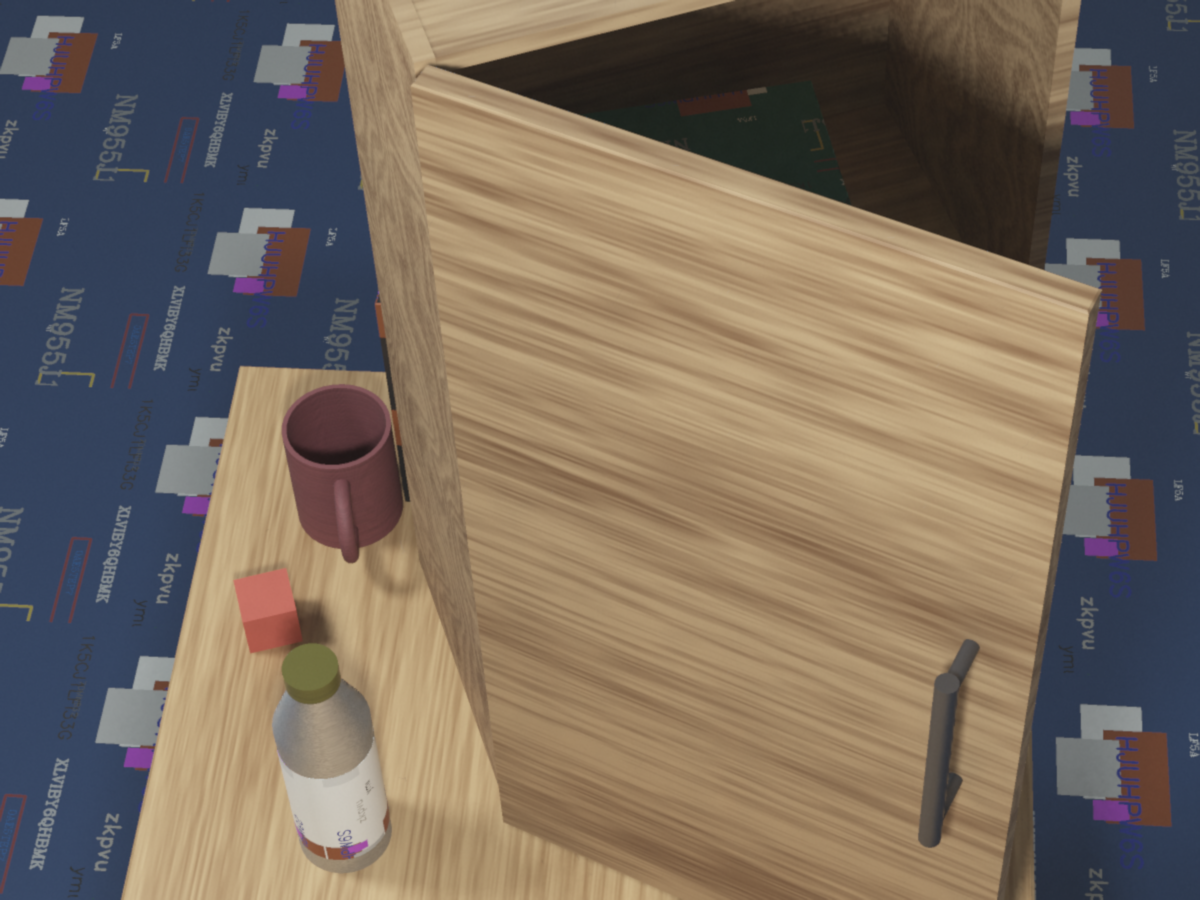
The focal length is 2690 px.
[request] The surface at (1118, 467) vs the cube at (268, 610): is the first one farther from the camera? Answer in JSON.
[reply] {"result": true}
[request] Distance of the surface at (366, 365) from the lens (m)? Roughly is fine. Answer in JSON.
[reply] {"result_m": 2.7}
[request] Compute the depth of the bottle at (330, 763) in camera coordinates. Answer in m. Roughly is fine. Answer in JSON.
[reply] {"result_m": 1.4}
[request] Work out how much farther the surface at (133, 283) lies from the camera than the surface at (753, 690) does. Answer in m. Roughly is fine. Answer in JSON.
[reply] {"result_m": 1.5}
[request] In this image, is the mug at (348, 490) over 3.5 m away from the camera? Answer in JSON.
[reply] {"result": false}
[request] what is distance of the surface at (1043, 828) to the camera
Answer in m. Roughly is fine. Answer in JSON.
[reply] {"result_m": 2.3}
